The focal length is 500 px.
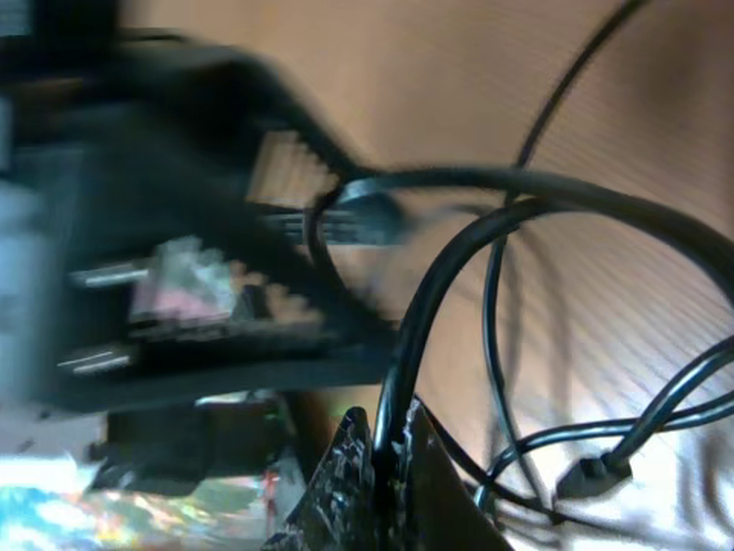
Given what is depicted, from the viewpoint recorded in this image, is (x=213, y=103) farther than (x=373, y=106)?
No

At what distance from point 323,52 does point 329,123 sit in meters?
0.110

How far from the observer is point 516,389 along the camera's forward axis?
266 millimetres

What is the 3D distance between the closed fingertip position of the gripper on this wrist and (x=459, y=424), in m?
0.215

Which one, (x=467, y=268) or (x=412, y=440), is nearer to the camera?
(x=412, y=440)

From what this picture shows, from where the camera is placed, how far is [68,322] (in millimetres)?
92

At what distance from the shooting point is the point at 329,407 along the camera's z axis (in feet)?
1.390

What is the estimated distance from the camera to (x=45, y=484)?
0.305 m

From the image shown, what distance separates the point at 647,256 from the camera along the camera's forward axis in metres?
0.218

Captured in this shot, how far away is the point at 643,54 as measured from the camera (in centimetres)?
23.5

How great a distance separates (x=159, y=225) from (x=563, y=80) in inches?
10.14

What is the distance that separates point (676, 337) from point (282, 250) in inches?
7.13

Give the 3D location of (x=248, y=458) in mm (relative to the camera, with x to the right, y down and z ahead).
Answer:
(-98, 151, 410)

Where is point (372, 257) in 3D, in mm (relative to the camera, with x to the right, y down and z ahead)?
(5, -14, 408)

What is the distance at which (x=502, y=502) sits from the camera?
26.1 cm

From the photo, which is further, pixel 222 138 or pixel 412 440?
pixel 222 138

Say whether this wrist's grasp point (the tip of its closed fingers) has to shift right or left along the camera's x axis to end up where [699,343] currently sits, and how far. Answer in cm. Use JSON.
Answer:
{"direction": "right", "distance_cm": 13.2}

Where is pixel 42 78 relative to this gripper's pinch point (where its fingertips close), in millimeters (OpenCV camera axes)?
(-65, -73, 3)

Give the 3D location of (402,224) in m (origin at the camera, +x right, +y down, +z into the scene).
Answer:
(0.013, -0.019, 0.181)

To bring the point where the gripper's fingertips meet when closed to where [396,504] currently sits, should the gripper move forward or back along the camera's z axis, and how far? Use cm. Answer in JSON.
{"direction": "back", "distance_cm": 3.0}

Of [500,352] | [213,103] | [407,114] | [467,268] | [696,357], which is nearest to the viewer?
[213,103]

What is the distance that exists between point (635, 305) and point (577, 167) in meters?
0.080

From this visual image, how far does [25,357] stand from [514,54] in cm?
30.9

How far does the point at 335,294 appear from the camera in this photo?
0.332 feet

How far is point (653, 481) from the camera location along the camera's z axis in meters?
0.200

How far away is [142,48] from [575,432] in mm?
230

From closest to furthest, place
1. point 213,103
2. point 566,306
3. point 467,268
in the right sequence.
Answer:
point 213,103, point 566,306, point 467,268
